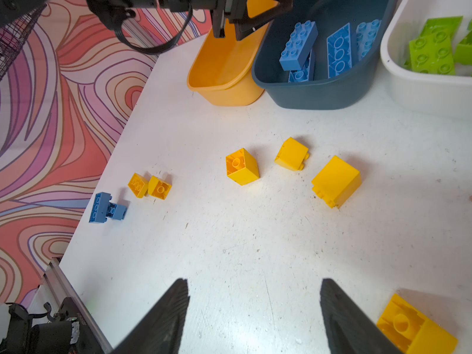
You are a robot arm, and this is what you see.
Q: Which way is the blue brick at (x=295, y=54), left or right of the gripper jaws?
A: right
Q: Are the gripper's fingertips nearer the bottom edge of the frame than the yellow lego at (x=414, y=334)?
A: no
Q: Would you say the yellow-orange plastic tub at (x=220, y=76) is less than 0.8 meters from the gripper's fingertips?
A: yes
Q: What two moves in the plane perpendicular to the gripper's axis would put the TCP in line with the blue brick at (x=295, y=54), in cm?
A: 6.6 centimeters right and 10.5 centimeters up
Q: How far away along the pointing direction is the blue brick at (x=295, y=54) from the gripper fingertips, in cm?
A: 26.1 centimeters
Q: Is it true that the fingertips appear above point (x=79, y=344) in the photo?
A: yes
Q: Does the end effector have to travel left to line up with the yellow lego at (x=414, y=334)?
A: no
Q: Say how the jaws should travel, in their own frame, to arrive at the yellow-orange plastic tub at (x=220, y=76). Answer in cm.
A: 6.3 centimeters left, 7.4 centimeters up and 42.7 centimeters forward
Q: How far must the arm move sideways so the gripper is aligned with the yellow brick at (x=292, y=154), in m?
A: 0.057 meters right
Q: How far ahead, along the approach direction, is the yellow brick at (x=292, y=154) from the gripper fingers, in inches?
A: 7.1 inches
